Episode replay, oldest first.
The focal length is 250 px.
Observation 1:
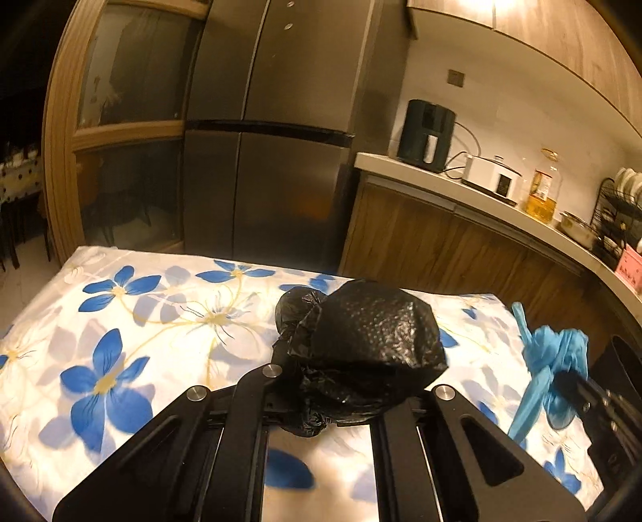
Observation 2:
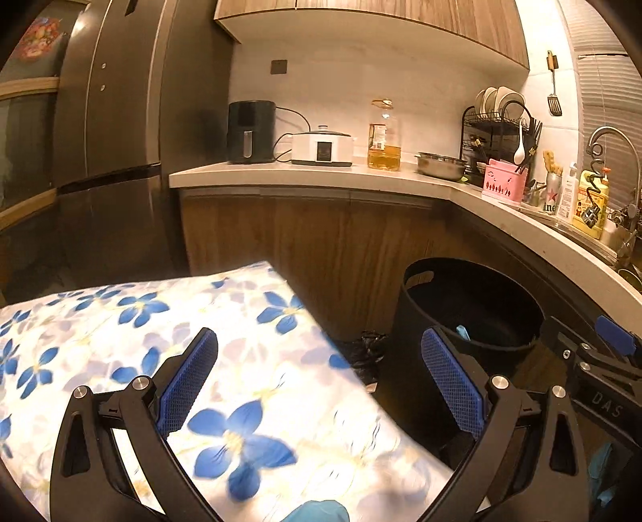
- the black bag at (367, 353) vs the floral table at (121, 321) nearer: floral table
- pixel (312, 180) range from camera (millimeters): 743
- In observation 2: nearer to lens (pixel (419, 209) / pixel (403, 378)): pixel (403, 378)
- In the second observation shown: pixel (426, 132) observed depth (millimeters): 1137
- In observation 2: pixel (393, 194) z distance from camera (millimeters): 767
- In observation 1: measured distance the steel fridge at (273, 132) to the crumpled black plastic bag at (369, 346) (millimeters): 754
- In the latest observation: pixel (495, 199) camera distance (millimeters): 643
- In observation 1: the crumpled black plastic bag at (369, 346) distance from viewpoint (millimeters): 56
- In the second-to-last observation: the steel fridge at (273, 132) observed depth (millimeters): 668
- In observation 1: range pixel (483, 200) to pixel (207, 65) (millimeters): 1078
